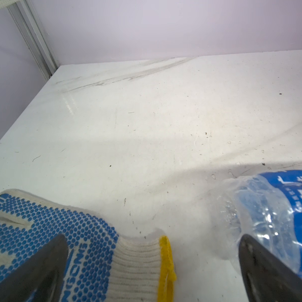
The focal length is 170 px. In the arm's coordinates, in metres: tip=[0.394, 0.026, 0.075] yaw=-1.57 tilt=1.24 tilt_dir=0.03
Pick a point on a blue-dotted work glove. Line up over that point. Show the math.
Blue-dotted work glove: pixel (35, 235)
Where the gripper would land: (159, 267)
Offset right in the picture ~ -0.113 m
Offset up in the picture ~ 0.027 m
Picture right, in the arm's axes = (cos(yaw), sin(yaw)) = (cos(-1.57), sin(-1.57)) = (0.001, -1.000)
Picture up, in the arm's axes = (-sin(yaw), cos(yaw)) = (1.000, 0.001)
Move = offset right * picture right + offset up * picture up = -0.113 * (0.001, -1.000) + 0.027 * (1.000, 0.001) = (0.027, 0.113) m
Target = tip + move = (0.394, 0.026) + (0.027, 0.113) = (0.421, 0.139) m
Distance to move = sqrt(0.027**2 + 0.113**2) = 0.116 m
Lined up before the move (within 0.02 m)? 0.116 >= 0.02, so no
